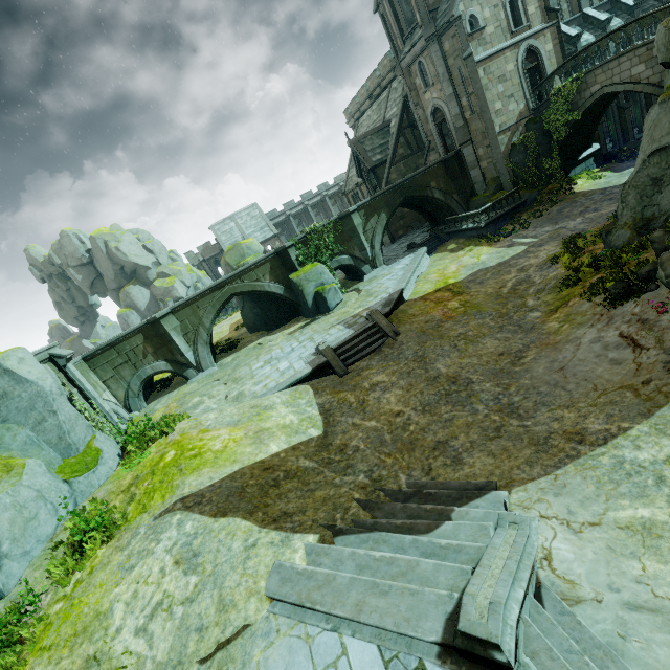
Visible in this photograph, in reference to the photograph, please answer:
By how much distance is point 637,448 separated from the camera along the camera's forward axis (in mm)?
6074

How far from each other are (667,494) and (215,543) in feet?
27.6

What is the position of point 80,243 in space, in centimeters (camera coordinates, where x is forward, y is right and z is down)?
(4969, -3781, -1359)

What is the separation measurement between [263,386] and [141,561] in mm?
8585

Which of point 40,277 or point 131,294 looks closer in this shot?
point 131,294

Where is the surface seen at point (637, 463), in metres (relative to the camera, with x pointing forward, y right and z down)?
(5.87, 5.29, 2.25)

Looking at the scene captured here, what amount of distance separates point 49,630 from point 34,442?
21.2 ft

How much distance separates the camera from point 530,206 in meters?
23.3

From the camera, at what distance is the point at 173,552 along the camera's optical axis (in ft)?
24.4

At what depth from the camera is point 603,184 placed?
21.5 m

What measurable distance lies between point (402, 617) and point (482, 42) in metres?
30.4

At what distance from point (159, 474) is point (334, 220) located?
18.9m

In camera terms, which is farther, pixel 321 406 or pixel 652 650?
pixel 321 406

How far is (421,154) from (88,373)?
109 ft

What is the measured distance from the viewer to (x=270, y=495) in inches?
342

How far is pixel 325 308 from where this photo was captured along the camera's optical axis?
71.5 ft

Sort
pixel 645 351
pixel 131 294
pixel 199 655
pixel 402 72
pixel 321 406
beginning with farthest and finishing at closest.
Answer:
pixel 131 294 → pixel 402 72 → pixel 321 406 → pixel 645 351 → pixel 199 655

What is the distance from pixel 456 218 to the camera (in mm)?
24734

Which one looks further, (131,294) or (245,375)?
(131,294)

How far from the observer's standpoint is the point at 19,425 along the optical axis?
11188 mm

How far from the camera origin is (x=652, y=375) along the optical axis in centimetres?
705

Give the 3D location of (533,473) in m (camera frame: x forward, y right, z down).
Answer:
(6.84, 4.05, 2.83)

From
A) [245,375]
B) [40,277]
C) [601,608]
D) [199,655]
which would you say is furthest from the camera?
[40,277]
